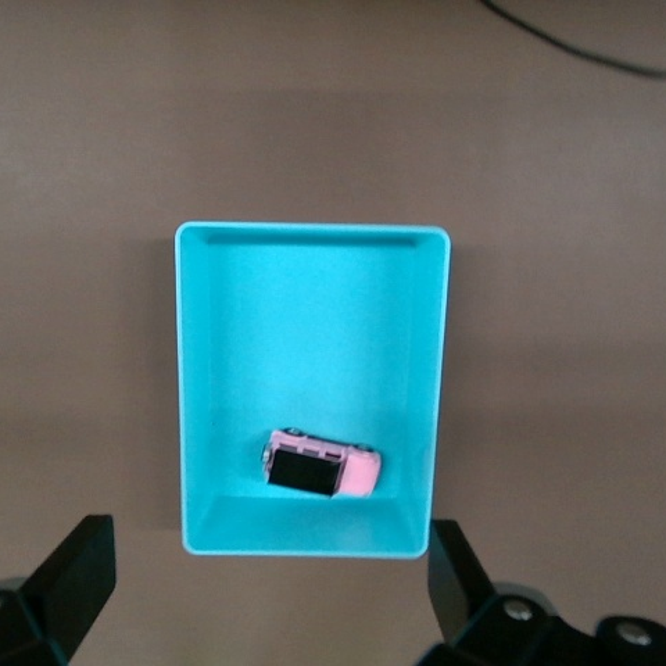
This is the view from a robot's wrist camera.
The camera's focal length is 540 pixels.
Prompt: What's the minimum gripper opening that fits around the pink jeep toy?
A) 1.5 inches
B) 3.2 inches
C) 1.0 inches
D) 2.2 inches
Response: D

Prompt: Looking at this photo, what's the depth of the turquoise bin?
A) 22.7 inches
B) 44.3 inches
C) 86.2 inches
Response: A

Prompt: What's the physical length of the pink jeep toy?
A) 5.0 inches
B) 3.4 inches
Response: A

